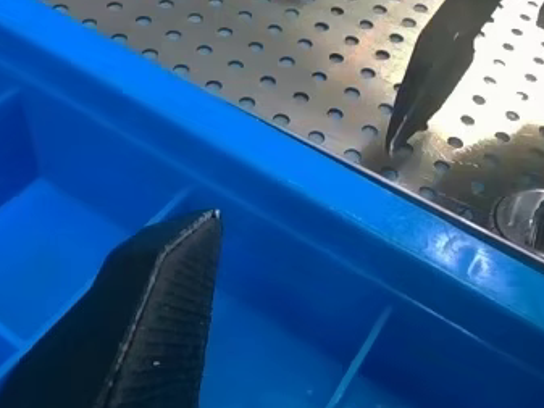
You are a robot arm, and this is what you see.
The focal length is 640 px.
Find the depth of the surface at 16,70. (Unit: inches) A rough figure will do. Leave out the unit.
6
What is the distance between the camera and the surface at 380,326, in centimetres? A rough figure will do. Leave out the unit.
14
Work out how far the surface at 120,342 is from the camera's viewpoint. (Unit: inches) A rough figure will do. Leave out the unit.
3
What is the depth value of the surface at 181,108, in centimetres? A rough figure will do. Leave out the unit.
14
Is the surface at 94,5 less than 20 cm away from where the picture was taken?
No.
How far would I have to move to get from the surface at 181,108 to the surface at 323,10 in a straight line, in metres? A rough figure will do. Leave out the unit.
0.16
